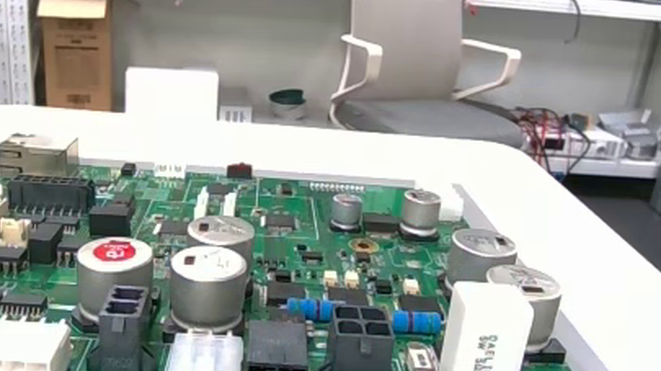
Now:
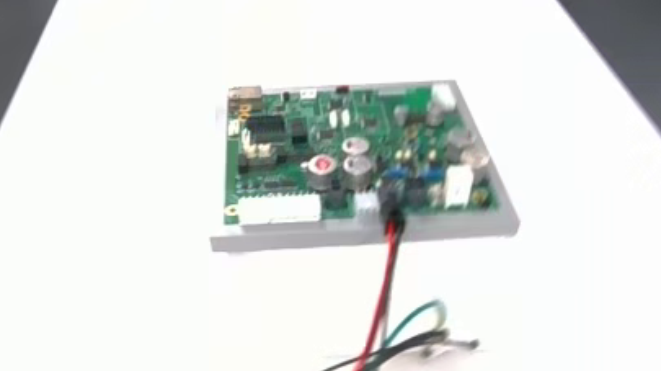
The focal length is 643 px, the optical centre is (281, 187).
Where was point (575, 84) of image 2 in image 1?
[622, 286]
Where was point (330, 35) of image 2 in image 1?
hidden
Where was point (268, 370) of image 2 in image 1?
out of view
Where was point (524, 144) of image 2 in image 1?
hidden
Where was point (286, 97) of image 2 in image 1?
[128, 168]
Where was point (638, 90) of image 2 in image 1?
hidden
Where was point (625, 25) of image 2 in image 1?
hidden
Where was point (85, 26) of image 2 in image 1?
out of view
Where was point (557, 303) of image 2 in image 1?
out of view
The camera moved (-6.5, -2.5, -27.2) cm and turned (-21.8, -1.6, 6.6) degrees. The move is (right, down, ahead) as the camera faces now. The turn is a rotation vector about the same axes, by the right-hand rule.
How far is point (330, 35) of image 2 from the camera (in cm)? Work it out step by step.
Match in image 1: hidden, so can't triangulate
Depth by eye ≈ 88.7 cm
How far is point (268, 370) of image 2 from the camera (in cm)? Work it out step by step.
Match in image 1: out of view, so can't triangulate
Depth by eye ≈ 49.6 cm
